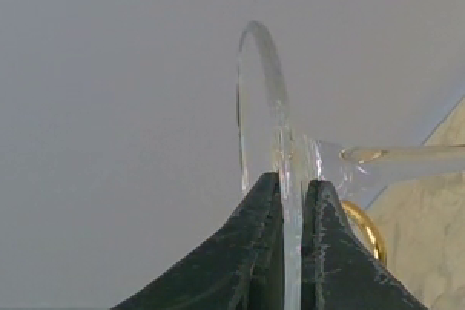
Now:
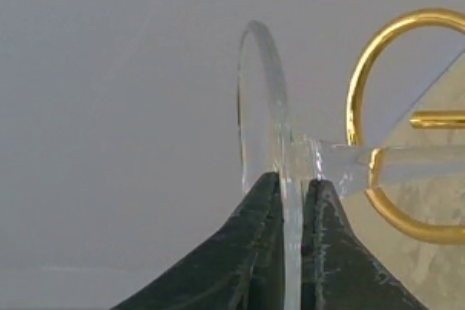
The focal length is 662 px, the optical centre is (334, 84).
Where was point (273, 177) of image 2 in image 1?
on the gripper
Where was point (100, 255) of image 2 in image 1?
out of view
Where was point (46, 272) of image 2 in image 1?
out of view
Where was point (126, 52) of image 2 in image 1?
[96, 183]
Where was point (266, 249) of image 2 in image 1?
on the gripper
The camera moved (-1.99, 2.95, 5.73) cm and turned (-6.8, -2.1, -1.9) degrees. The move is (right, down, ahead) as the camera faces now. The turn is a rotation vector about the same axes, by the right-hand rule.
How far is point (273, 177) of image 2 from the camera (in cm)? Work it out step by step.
In image 1: it moves with the camera, so can't triangulate
Depth ≈ 14.5 cm
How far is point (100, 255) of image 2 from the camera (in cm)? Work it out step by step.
In image 1: out of view, so can't triangulate
Depth ≈ 58.9 cm
